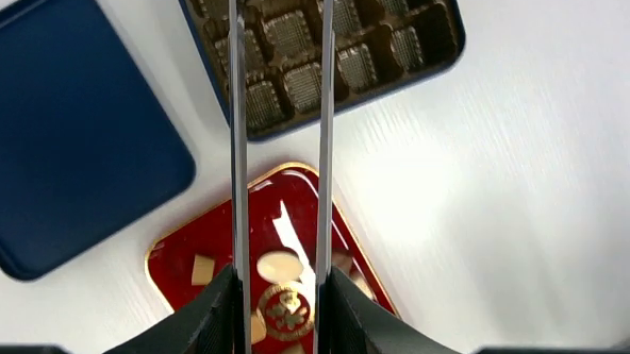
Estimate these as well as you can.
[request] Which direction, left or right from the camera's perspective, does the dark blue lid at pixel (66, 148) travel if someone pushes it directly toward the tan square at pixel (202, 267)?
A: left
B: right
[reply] B
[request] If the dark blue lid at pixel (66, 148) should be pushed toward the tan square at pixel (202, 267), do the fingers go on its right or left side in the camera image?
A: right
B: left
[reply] B
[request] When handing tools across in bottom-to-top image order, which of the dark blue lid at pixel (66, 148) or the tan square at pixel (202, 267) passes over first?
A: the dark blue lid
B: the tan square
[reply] B
